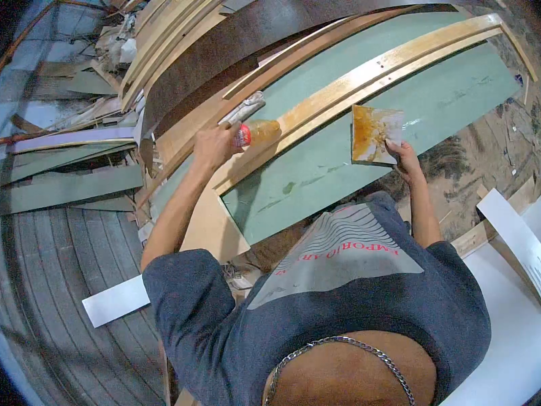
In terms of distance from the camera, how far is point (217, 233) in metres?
0.741

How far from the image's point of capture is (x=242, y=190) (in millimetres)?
720

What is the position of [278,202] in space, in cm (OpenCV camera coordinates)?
(2.5, -0.3, 66.0)

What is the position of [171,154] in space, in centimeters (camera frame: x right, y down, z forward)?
(-48.3, -23.4, 91.4)

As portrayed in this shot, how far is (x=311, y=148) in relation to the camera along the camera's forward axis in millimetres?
590

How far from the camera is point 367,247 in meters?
0.273

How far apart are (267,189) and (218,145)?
29.4 centimetres

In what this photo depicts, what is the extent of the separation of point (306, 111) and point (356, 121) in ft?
0.462

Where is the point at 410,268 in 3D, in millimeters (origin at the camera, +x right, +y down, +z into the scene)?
(171, 81, 205)

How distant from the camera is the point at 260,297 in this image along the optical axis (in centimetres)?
26.2

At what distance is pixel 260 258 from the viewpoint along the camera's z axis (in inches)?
65.08

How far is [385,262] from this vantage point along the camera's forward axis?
0.229 m

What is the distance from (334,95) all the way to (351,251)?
0.420 m

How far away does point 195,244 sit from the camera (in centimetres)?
83.7

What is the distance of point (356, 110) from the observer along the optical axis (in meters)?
0.445
